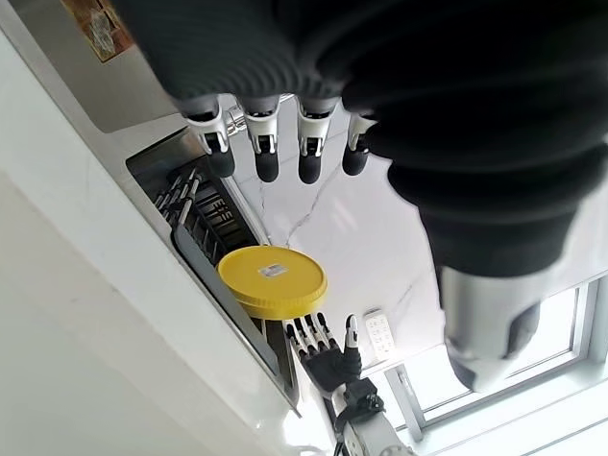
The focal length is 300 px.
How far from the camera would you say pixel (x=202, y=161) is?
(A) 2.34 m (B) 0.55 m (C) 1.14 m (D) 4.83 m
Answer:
B
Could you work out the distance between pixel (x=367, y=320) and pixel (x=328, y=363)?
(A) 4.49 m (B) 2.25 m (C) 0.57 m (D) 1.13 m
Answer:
C
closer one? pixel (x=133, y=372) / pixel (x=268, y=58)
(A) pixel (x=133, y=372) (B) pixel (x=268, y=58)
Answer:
B
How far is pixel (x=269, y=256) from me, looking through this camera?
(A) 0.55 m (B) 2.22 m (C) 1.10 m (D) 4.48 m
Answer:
A
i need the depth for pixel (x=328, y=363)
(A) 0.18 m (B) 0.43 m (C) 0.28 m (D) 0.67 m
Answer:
B
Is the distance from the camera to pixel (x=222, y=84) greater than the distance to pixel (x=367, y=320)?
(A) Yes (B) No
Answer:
B
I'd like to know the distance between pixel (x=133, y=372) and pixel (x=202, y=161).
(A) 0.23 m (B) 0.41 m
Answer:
B
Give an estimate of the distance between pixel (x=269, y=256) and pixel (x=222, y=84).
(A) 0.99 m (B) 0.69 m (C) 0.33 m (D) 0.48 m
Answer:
D
